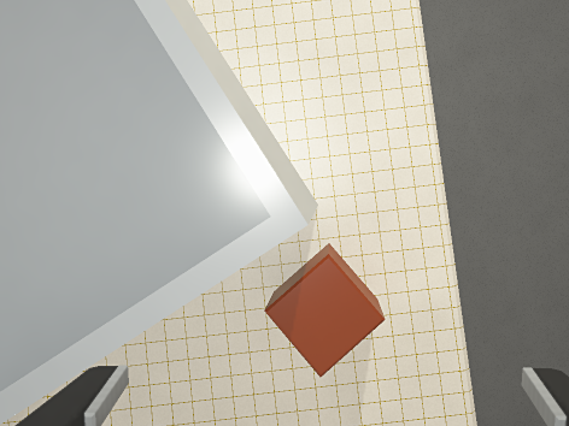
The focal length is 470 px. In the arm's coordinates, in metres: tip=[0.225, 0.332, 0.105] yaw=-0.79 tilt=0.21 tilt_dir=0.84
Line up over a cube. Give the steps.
Cube: pixel (324, 309)
Spot straight below the gripper: (327, 296)
Error right in the picture ≈ -0.001 m
Error up in the picture ≈ -0.005 m
Picture right, in the arm's axes = (cos(yaw), sin(yaw)) = (cos(-0.79), sin(-0.79)) = (0.704, -0.710)
Picture up, in the arm's axes = (-sin(yaw), cos(yaw)) = (0.710, 0.704)
Move = error right · picture right + error up · picture up = -0.001 · (0.704, -0.710) + (-0.005) · (0.710, 0.704) = (-0.004, -0.003) m
New position = tip + move = (0.225, 0.332) + (-0.004, -0.003) = (0.221, 0.329) m
Length of the move = √((-0.004)² + (-0.003)²) = 0.005 m
Lined up before the move (within 0.02 m)? 0.005 < 0.02, so yes
